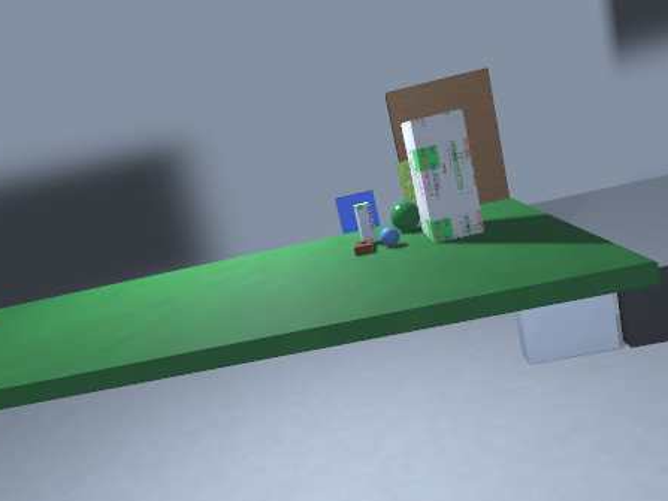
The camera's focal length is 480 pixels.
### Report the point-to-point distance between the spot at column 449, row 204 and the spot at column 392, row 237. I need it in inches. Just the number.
5.0

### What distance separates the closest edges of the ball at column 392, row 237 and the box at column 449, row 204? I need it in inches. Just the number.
2.2

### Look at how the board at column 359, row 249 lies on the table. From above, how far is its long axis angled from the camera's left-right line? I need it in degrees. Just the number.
84

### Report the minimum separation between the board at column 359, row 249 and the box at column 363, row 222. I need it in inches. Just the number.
0.8

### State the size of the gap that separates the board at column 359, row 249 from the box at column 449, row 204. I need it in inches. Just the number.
4.3

